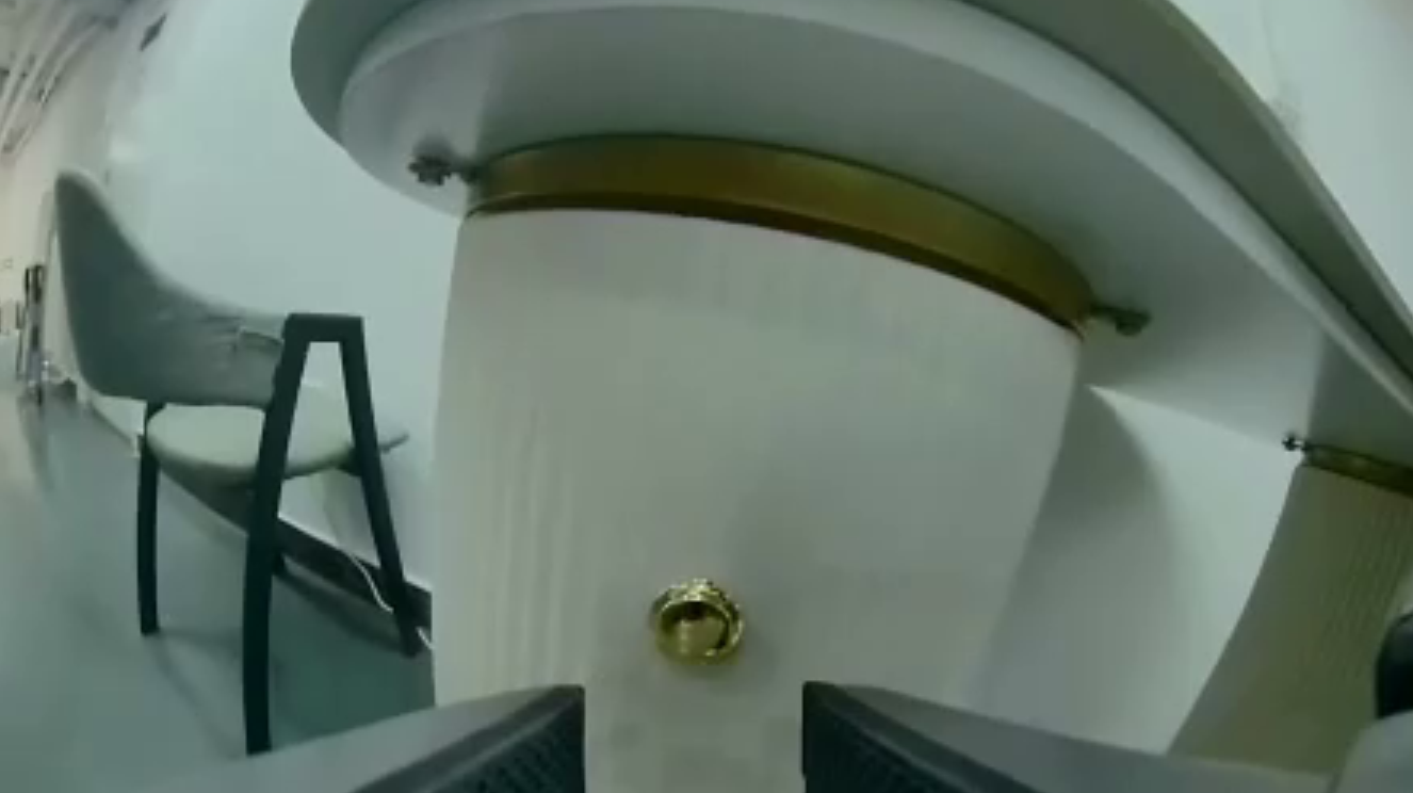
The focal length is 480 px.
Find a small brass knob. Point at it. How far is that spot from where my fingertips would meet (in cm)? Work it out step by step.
Where the fingertips would meet: at (738, 676), depth ≈ 11.0 cm
Small brass knob: at (695, 621), depth ≈ 14.7 cm
Ahead = object depth - fingertip depth = 14.7 - 11.0 = 3.7 cm
Right of the fingertips ≈ -1.1 cm
Down from the fingertips ≈ 0.0 cm
Distance = sqrt(ahead^2 + right^2 + down^2) = sqrt(3.7^2 + (-1.1)^2 + 0.0^2) = 3.9 cm
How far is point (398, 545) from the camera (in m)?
0.901
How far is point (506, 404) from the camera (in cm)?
15.9
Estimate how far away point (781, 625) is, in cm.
15.2
